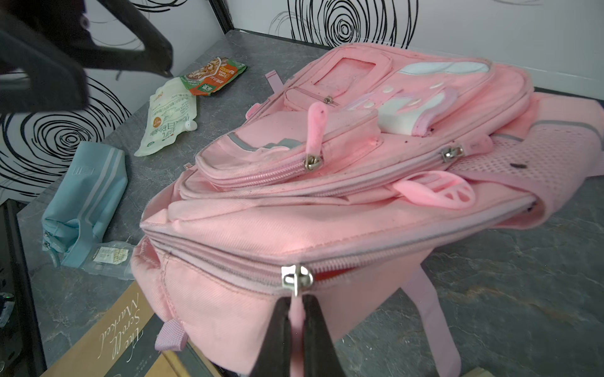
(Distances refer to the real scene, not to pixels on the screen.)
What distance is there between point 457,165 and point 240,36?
2.267ft

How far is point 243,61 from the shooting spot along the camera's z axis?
554mm

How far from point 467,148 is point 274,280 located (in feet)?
0.498

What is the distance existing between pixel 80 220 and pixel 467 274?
1.794 ft

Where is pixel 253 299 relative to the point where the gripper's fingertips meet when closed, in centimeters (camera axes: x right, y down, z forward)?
(-1.8, -0.3, 0.2)

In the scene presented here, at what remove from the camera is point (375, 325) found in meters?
0.225

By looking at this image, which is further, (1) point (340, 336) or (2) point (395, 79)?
(2) point (395, 79)

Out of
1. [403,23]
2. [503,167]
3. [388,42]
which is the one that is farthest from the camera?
[388,42]

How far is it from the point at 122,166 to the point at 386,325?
539 millimetres

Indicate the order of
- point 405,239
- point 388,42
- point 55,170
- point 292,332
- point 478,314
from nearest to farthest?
point 292,332 → point 405,239 → point 478,314 → point 388,42 → point 55,170

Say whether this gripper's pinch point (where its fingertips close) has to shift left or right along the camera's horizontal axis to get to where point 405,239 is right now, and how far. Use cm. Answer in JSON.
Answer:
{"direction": "right", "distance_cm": 5.1}

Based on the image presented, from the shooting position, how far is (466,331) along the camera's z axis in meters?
0.205

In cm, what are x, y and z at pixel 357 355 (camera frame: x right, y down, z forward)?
(6.4, 16.3, 21.7)

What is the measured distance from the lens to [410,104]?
0.626ft

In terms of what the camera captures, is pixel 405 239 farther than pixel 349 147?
No

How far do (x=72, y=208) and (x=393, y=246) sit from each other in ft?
1.588

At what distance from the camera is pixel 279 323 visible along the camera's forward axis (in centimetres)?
7.4

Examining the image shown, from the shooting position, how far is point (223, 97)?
0.495 m

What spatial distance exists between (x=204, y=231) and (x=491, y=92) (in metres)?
0.237

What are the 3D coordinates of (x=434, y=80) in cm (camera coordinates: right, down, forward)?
(13.5, -9.7, 20.4)

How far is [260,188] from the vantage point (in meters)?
0.124

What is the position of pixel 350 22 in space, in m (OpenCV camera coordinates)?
(0.119, -0.335, 0.457)

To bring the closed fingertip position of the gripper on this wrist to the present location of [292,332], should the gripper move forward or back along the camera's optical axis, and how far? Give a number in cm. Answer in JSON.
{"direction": "back", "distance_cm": 2.1}

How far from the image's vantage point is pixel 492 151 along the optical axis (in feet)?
0.471

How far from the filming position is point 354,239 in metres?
0.091

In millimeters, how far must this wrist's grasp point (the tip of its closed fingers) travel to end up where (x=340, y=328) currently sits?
33

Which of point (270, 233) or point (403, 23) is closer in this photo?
point (270, 233)
